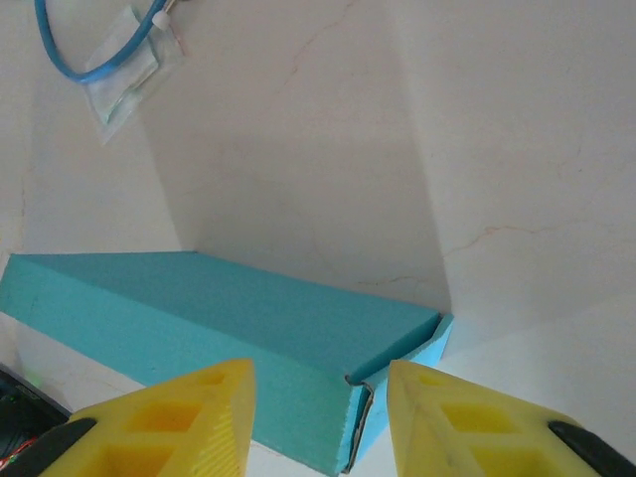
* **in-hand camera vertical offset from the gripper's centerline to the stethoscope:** 9.1 centimetres up
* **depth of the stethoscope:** 30.3 centimetres
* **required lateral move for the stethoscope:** left
